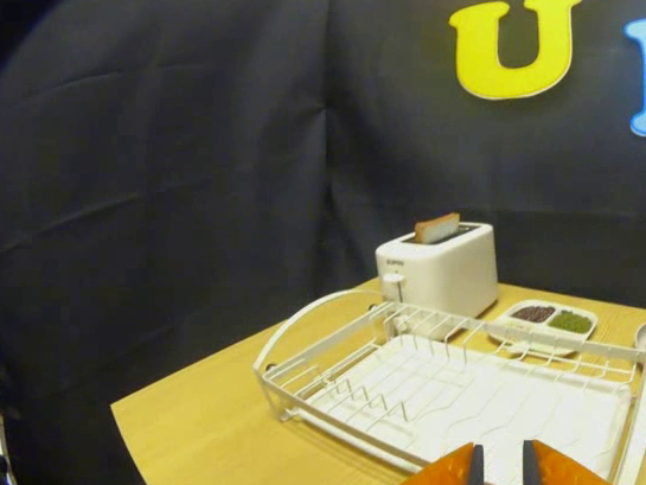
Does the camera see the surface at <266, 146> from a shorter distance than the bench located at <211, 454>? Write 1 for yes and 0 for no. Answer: 0
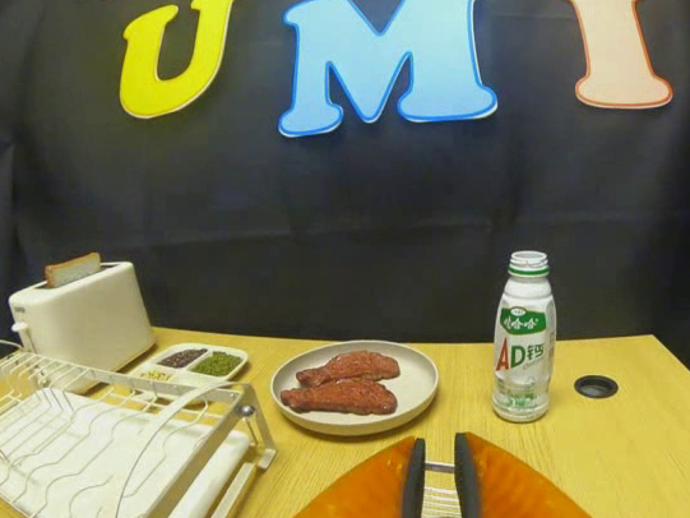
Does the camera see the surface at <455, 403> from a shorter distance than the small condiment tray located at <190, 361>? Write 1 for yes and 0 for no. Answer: 1
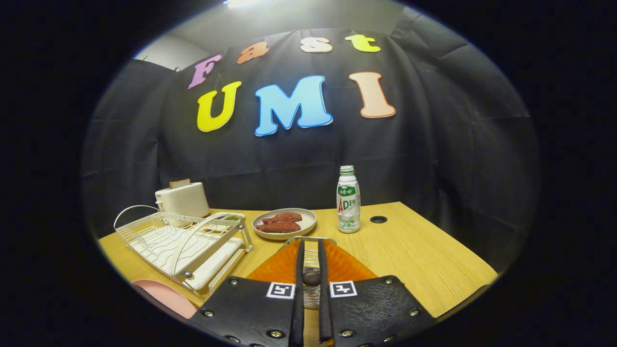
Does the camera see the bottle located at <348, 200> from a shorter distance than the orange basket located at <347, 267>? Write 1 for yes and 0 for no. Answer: 0
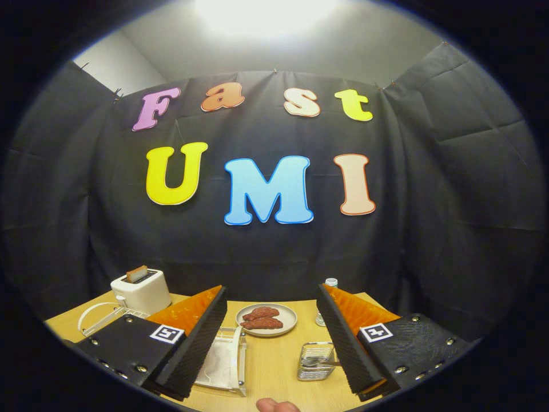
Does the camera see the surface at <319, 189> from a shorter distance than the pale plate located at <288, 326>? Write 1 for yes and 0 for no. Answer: 0
